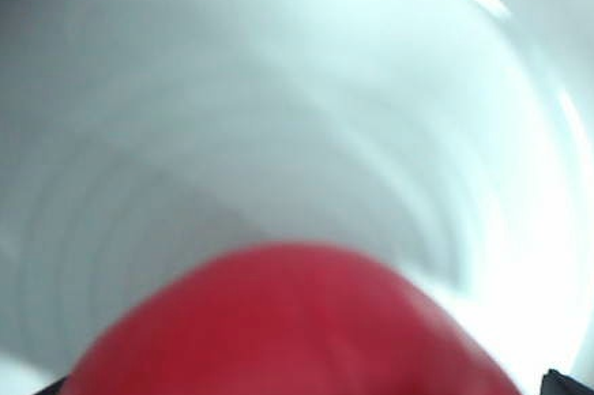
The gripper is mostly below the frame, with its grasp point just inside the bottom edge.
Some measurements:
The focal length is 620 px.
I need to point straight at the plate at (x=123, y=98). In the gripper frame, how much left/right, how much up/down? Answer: It's 3.7 centimetres left and 5.5 centimetres up.
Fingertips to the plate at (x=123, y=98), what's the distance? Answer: I estimate 6.8 centimetres.
